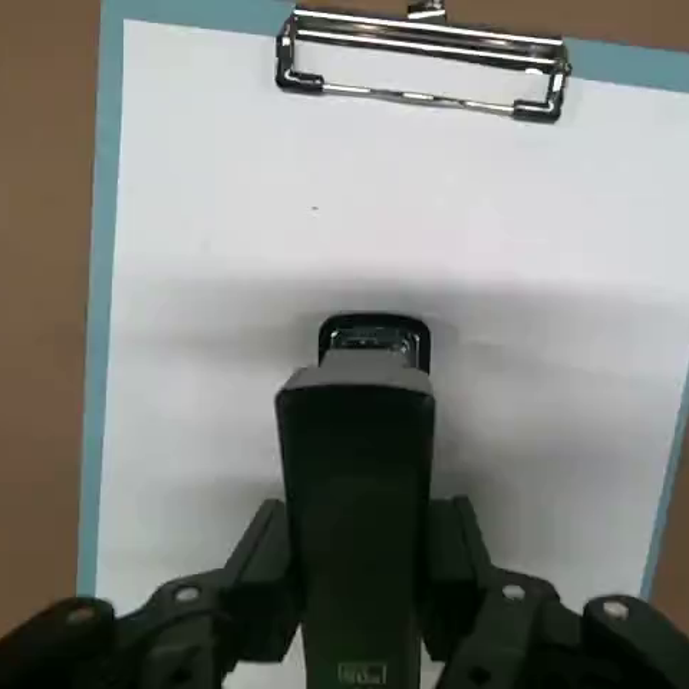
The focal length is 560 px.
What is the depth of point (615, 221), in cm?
19.2
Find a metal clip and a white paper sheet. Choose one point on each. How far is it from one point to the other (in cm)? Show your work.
Metal clip: at (422, 35), depth: about 18.2 cm
White paper sheet: at (547, 247), depth: about 19.4 cm
Gap in the image plane: about 8.1 cm
Depth gap = 19.4 - 18.2 = 1.2 cm
Straight-line distance = sqrt(gap in the image plane^2 + depth gap^2) = sqrt(8.1^2 + 1.2^2) = 8.2 cm
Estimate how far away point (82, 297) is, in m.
0.202
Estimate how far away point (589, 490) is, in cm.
20.7
